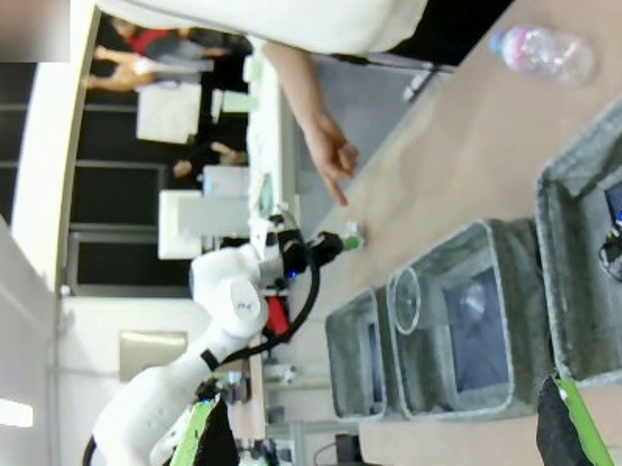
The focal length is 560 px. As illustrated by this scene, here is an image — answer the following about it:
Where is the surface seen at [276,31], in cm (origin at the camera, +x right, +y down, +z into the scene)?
(-5.9, -32.3, 88.6)

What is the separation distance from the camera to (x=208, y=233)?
5.593 metres

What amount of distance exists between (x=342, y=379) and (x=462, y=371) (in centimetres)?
39.6

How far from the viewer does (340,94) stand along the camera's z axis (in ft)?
14.098

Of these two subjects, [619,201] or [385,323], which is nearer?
[619,201]

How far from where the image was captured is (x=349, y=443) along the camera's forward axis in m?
2.791

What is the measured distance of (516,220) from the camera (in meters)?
0.636

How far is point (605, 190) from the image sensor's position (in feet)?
1.700

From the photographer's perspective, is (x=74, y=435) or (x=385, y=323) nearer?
(x=385, y=323)

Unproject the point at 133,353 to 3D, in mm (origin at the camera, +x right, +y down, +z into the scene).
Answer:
(-2033, 1337, 6212)

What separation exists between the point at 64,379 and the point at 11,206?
212.7cm

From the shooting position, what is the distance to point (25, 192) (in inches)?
249.12

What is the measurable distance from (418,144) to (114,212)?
6.228 m

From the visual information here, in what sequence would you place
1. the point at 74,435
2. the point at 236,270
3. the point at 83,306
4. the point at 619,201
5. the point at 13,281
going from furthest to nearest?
the point at 83,306
the point at 74,435
the point at 13,281
the point at 236,270
the point at 619,201

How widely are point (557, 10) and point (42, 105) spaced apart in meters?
7.279

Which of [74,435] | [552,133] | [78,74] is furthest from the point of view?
[78,74]

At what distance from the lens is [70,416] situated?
5720 mm

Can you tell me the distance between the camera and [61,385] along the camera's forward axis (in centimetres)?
580.9

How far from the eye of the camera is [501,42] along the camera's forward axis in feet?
2.129

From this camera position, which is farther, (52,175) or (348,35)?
(52,175)

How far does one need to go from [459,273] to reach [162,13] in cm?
62.2

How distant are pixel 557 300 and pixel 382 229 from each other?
0.626 metres

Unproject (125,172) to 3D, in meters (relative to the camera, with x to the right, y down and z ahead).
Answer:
(-2.293, -0.753, 6.811)
